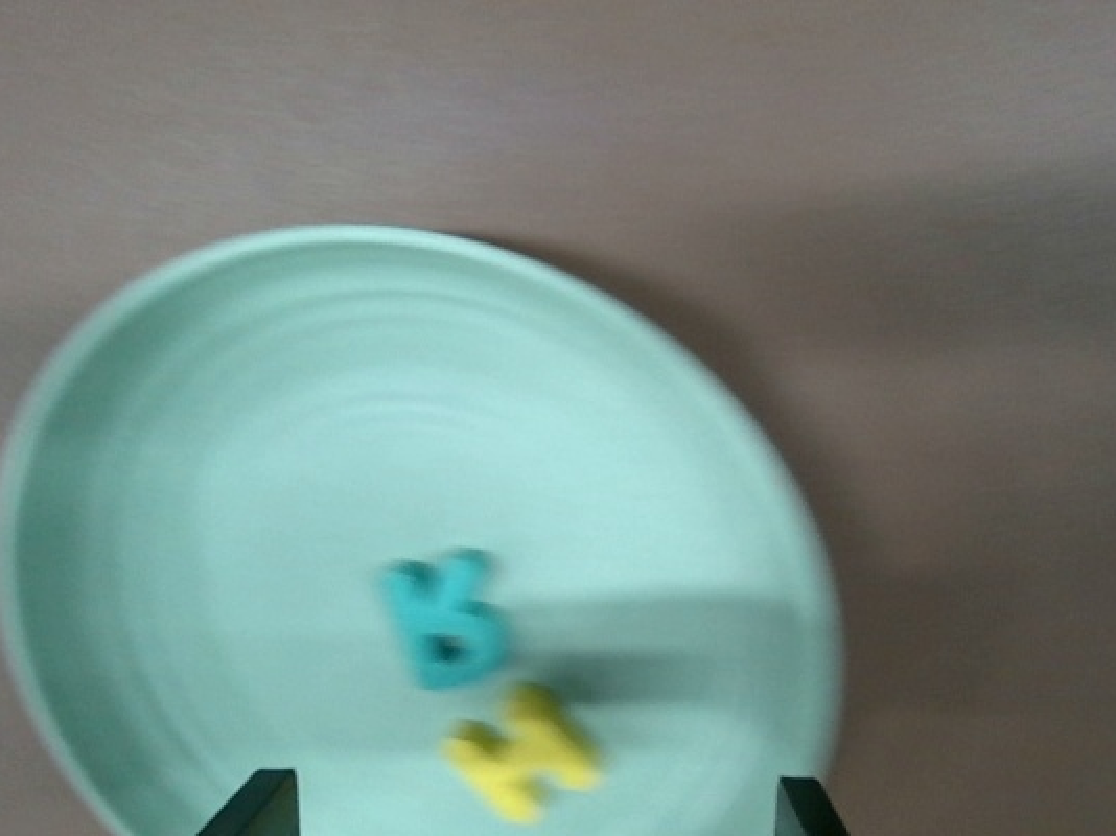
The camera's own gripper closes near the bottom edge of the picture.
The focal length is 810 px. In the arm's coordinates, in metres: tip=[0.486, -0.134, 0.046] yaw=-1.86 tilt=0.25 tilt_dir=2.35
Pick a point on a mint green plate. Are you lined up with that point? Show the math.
Mint green plate: at (126, 419)
Where the gripper would land: (572, 691)
Offset right in the picture ~ -0.105 m
Offset up in the picture ~ 0.073 m
Picture right, in the arm's axes = (cos(yaw), sin(yaw)) = (cos(-1.86), sin(-1.86)) = (-0.285, -0.958)
Picture up, in the arm's axes = (-sin(yaw), cos(yaw)) = (0.958, -0.285)
Move = offset right * picture right + offset up * picture up = -0.105 * (-0.285, -0.958) + 0.073 * (0.958, -0.285) = (0.100, 0.080) m
New position = tip + move = (0.486, -0.134) + (0.100, 0.080) = (0.586, -0.054) m
Distance to move = sqrt(0.100**2 + 0.080**2) = 0.128 m
Lined up (within 0.02 m)? 0.128 >= 0.02, so no
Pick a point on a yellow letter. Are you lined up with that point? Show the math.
Yellow letter: at (521, 753)
Where the gripper would land: (572, 691)
Offset right in the picture ~ -0.013 m
Offset up in the picture ~ -0.015 m
Picture right, in the arm's axes = (cos(yaw), sin(yaw)) = (cos(-1.86), sin(-1.86)) = (-0.285, -0.958)
Picture up, in the arm's axes = (-sin(yaw), cos(yaw)) = (0.958, -0.285)
Move = offset right * picture right + offset up * picture up = -0.013 * (-0.285, -0.958) + (-0.015) * (0.958, -0.285) = (-0.011, 0.017) m
New position = tip + move = (0.486, -0.134) + (-0.011, 0.017) = (0.475, -0.117) m
Distance to move = sqrt((-0.011)**2 + 0.017**2) = 0.02025 m
Lined up (within 0.02 m)? 0.02025 >= 0.02, so no
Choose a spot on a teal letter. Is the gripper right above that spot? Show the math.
Teal letter: at (446, 619)
Where the gripper would land: (572, 691)
Offset right in the picture ~ -0.030 m
Offset up in the picture ~ 0.023 m
Picture right, in the arm's axes = (cos(yaw), sin(yaw)) = (cos(-1.86), sin(-1.86)) = (-0.285, -0.958)
Picture up, in the arm's axes = (-sin(yaw), cos(yaw)) = (0.958, -0.285)
Move = offset right * picture right + offset up * picture up = -0.030 * (-0.285, -0.958) + 0.023 * (0.958, -0.285) = (0.031, 0.022) m
New position = tip + move = (0.486, -0.134) + (0.031, 0.022) = (0.517, -0.112) m
Distance to move = sqrt(0.031**2 + 0.022**2) = 0.038 m
Lined up (within 0.02 m)? 0.038 >= 0.02, so no
